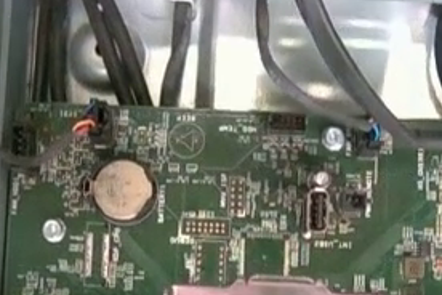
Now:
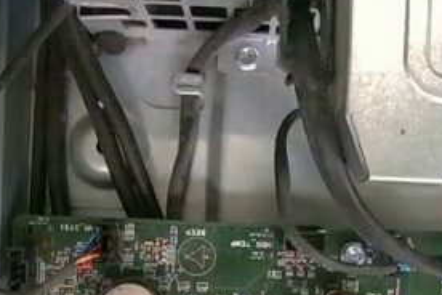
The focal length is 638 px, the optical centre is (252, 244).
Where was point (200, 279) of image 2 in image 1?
[190, 161]
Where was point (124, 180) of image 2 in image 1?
[120, 77]
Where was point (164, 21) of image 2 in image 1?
out of view
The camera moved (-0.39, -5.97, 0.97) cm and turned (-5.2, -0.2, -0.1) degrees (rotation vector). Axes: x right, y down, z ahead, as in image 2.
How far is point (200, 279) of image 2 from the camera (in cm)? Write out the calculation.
Match in image 1: (190, 161)
Lens distortion: small
Without the rotation = (190, 161) rotated by (5.2, 0.2, 0.1) degrees = (191, 101)
Parallax in y = 101 − 279 = -178 px
Pixels from centre = 101 − 244 = -143 px
Depth = (focal length × move down − pixels from centre × move ahead) / parallax = (638 × (-5.97) − (-143) × 0.97) / (-178) = (-3808.86 − (-138.71)) / (-178) = -3670.15 / (-178) = 20.6 cm
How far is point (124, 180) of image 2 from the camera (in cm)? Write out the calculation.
Match in image 1: (120, 77)
Lens distortion: small
Without the rotation = (120, 77) rotated by (5.2, 0.2, 0.1) degrees = (119, 13)
Parallax in y = 13 − 180 = -167 px
Pixels from centre = 13 − 244 = -231 px
Depth = (focal length × move down − pixels from centre × move ahead) / parallax = (638 × (-5.97) − (-231) × 0.97) / (-167) = (-3808.86 − (-224.07)) / (-167) = -3584.79 / (-167) = 21.5 cm
